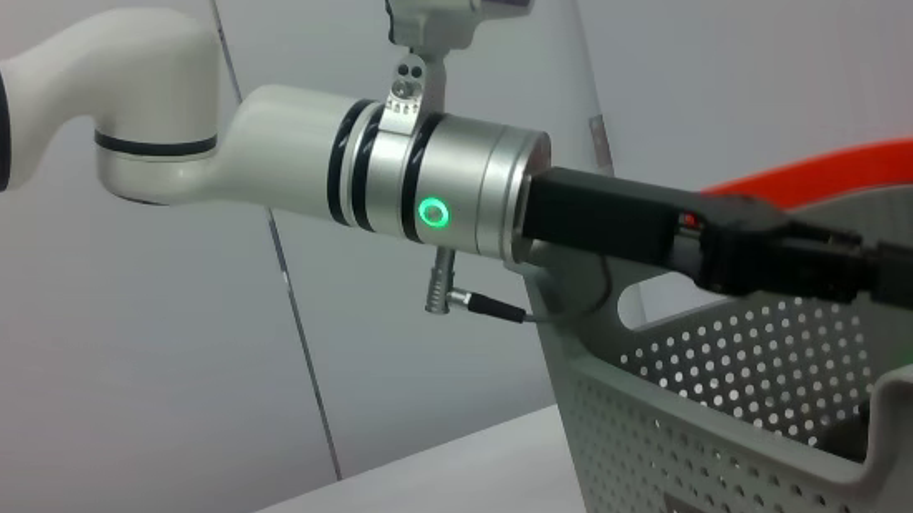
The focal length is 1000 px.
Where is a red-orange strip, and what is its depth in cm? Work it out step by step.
Location: (840, 171)
Opposite edges: (808, 160), (816, 199)
Size in the image = √((816 − 808)² + (199 − 160)²) = 40 px
Real size ≈ 2.3 cm
Distance from the camera = focal length × real size ÷ size in the image = 1000 × 2.3 ÷ 40 = 57.5 cm
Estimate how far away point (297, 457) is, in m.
0.88
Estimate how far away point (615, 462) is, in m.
0.45
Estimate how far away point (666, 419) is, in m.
0.38
